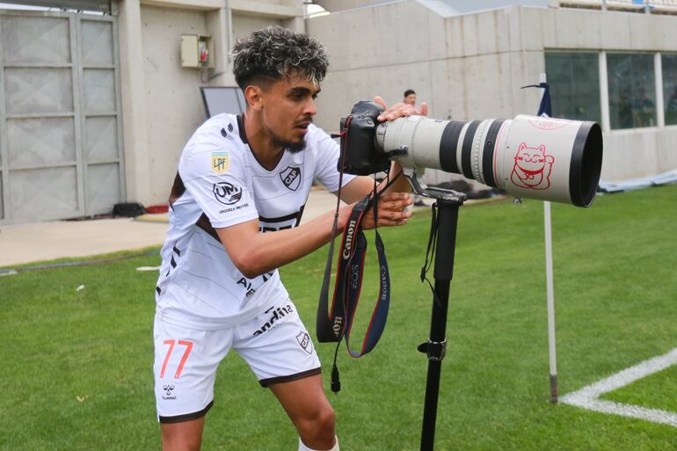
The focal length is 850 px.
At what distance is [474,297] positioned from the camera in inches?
313

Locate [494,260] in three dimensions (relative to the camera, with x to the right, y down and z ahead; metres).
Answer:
(1.83, 0.41, 9.91)

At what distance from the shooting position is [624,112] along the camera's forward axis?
19.6 m

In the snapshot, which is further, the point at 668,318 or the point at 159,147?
the point at 159,147

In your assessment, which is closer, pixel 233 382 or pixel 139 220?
pixel 233 382

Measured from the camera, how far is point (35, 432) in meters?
4.93

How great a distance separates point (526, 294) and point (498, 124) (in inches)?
220

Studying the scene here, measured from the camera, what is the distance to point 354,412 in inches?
199

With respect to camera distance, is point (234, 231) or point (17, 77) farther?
point (17, 77)

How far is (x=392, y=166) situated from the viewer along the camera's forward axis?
9.46 ft

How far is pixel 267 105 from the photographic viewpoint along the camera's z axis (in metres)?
3.03

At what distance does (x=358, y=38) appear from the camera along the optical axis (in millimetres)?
19078

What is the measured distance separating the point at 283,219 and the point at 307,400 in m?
0.74

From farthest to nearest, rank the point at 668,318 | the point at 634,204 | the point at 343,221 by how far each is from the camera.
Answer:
1. the point at 634,204
2. the point at 668,318
3. the point at 343,221

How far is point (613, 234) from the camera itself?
1141 cm

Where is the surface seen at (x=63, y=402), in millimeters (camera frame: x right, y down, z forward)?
(-1775, 1142, 5465)

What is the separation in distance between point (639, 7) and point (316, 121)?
329 inches

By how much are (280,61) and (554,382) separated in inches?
115

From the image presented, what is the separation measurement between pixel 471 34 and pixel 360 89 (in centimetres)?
314

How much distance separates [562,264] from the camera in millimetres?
9391

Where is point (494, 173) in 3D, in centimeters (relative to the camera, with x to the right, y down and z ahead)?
(48, -16, 259)

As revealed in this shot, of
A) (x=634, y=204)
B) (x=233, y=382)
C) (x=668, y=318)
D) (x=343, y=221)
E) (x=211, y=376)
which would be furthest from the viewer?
(x=634, y=204)

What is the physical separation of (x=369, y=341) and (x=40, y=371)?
3.93 m
